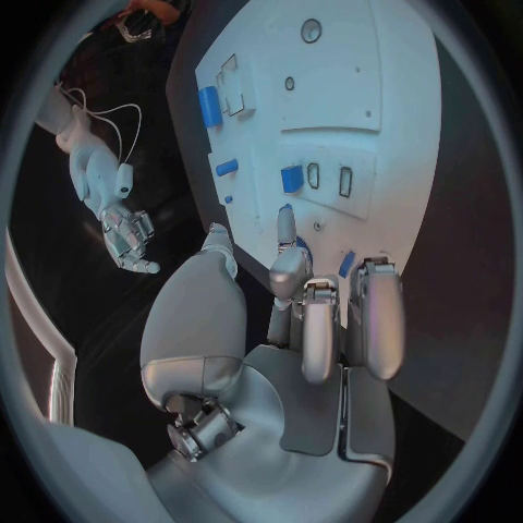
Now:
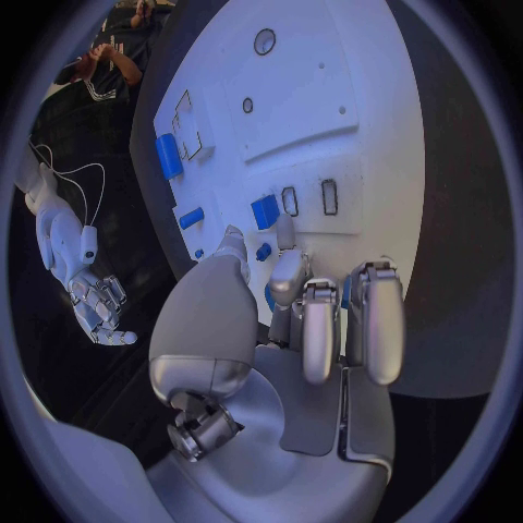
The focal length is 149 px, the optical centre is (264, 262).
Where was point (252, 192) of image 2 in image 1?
[283, 158]
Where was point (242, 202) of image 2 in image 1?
[274, 164]
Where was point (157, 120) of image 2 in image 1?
[200, 70]
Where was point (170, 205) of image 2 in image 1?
[205, 151]
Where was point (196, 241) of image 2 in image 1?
[228, 188]
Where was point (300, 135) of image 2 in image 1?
[329, 124]
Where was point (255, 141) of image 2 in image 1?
[292, 116]
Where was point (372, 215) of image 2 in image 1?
[379, 207]
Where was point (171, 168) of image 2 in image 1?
[212, 119]
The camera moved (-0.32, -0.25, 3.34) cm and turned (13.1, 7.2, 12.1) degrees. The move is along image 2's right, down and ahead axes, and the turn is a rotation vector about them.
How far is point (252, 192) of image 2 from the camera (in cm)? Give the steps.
In image 1: (283, 158)
Lens distortion: too large to triangulate
Estimated depth ≈ 15.6 cm
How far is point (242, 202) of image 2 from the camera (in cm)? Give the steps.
In image 1: (274, 164)
Lens distortion: too large to triangulate
Estimated depth ≈ 17.7 cm
